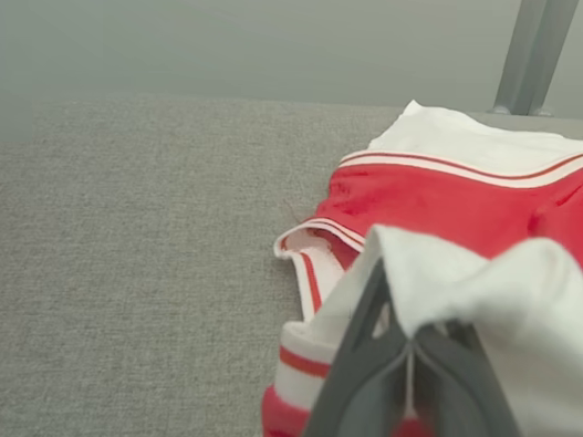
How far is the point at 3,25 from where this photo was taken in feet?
2.125

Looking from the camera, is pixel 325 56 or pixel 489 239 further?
pixel 325 56

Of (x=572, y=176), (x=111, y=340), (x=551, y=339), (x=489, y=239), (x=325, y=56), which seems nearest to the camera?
(x=551, y=339)

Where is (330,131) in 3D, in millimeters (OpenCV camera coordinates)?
(26, -57, 356)

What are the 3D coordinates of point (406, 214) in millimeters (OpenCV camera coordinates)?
(55, -2, 255)

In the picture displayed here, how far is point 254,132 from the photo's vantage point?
13.68 inches

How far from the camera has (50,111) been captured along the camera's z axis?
363mm

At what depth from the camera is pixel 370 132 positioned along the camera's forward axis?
35.8cm

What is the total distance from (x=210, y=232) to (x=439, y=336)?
7.51 inches

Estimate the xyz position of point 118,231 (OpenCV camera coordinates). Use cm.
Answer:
(-7.6, 0.6, 26.0)

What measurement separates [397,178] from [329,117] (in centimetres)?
12.5

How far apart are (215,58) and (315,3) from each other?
0.442 ft

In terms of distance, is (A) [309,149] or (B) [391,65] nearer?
(A) [309,149]

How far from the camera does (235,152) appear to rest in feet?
1.062

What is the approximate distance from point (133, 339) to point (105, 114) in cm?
19.8

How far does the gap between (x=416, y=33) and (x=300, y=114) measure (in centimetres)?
33.7

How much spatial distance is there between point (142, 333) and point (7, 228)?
0.093 meters

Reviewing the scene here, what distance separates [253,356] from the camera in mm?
203

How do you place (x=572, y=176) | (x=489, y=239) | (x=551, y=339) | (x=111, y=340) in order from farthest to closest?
(x=572, y=176) > (x=489, y=239) > (x=111, y=340) > (x=551, y=339)

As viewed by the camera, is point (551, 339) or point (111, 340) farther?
point (111, 340)

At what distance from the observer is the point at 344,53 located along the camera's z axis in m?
0.662

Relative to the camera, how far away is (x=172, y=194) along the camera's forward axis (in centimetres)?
28.4

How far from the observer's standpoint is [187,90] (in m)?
0.690
